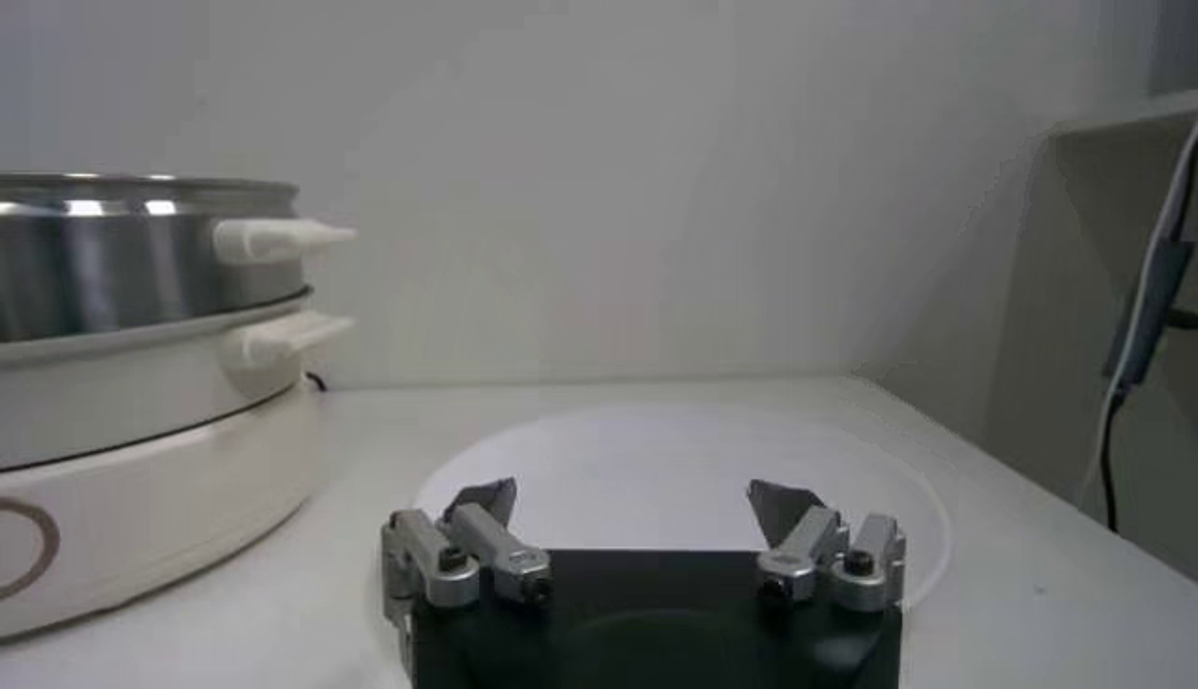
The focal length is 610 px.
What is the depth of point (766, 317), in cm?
71.7
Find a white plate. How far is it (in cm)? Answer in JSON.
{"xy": [633, 474], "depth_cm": 46.7}
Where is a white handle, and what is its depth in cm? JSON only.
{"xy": [251, 240], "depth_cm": 33.1}
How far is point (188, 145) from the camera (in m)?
0.659
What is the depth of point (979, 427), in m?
0.765
